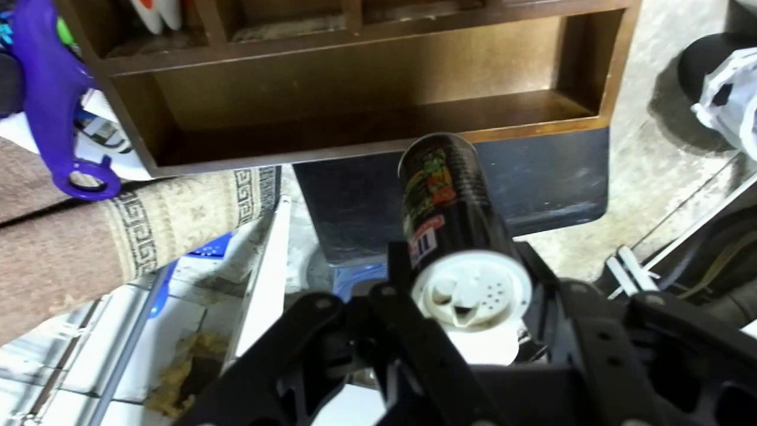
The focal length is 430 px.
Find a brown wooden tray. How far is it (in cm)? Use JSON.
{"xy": [287, 80], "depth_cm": 28.0}
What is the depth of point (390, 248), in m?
0.16
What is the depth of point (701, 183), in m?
1.13
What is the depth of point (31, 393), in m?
0.87
